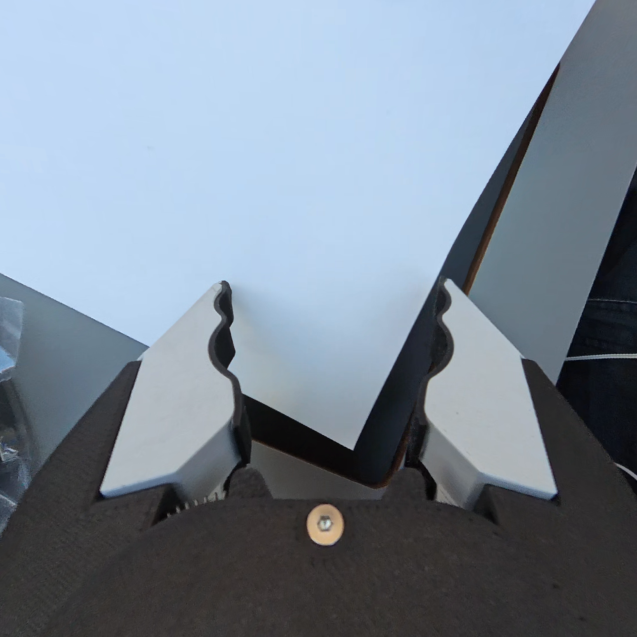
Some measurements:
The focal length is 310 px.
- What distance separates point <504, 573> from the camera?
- I'd say 4.5 centimetres.
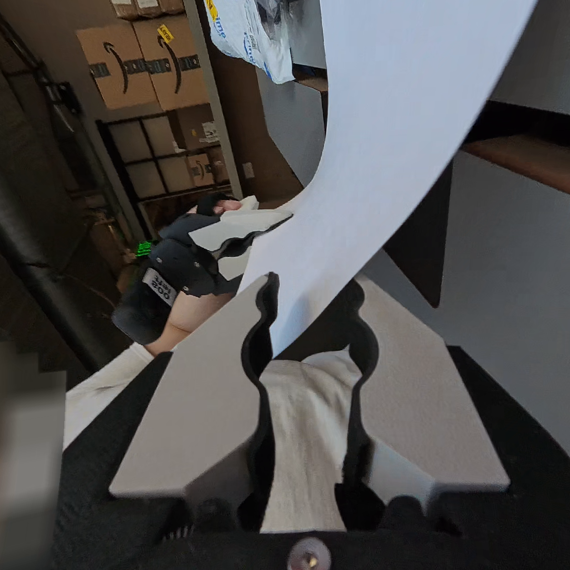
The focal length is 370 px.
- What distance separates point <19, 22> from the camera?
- I'd say 406.0 centimetres.
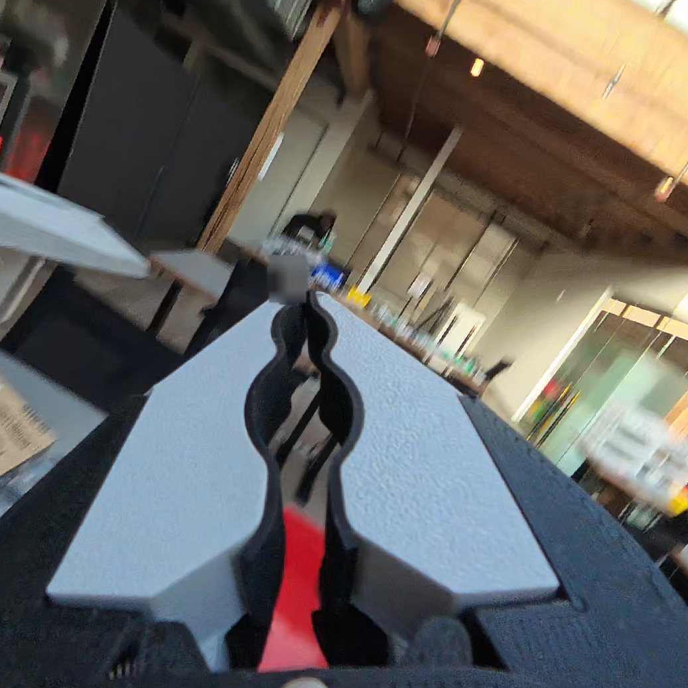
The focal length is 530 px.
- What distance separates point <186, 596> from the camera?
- I'd say 6.4 centimetres.
